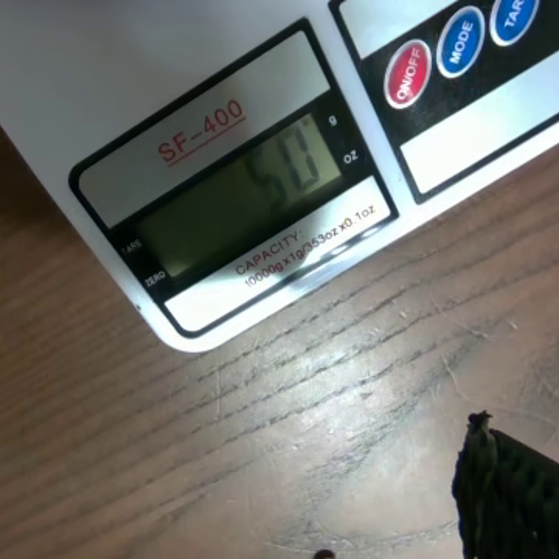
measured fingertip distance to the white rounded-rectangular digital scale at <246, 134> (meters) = 0.075
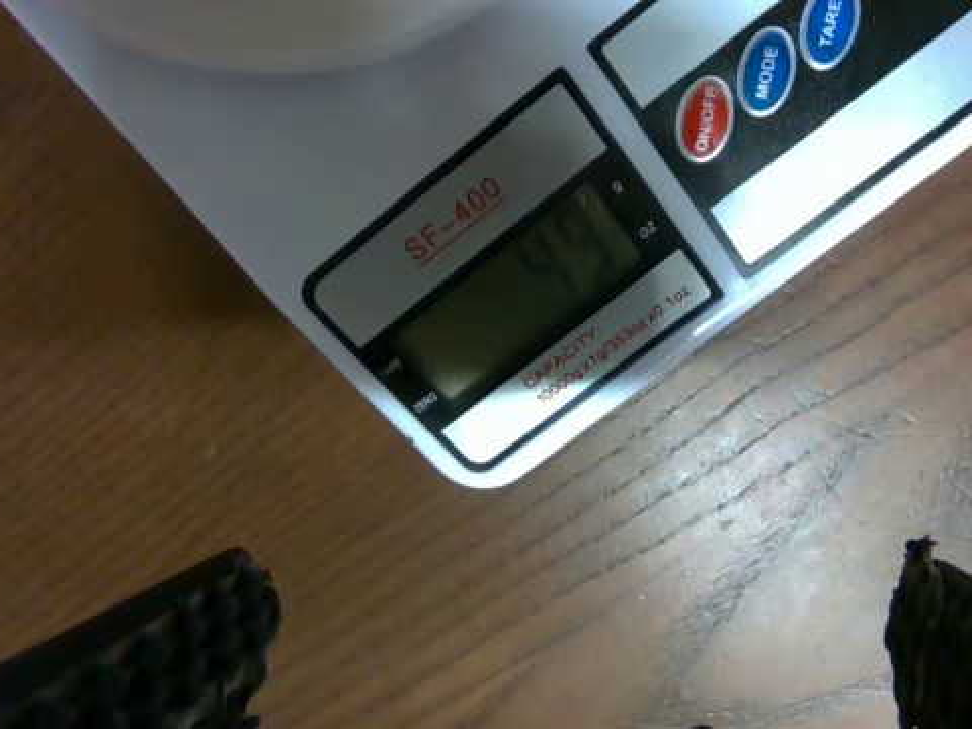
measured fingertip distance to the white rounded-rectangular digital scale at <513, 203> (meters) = 0.075
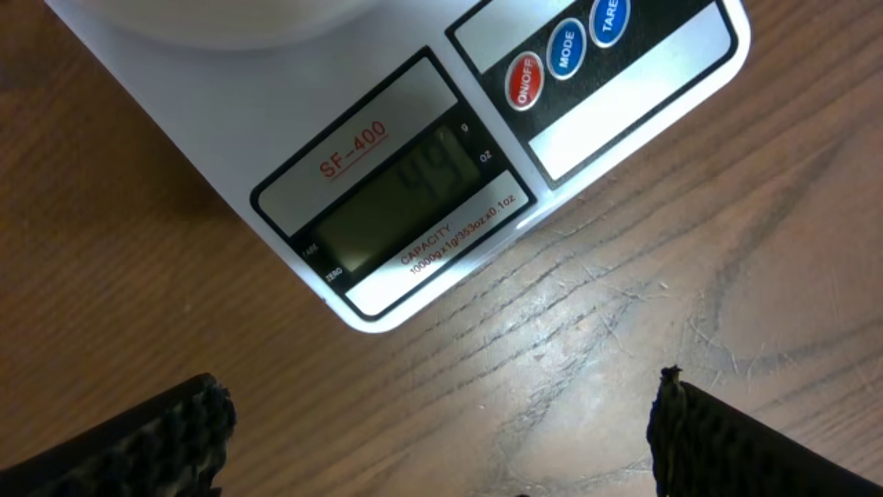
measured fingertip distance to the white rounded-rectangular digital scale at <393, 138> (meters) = 0.076
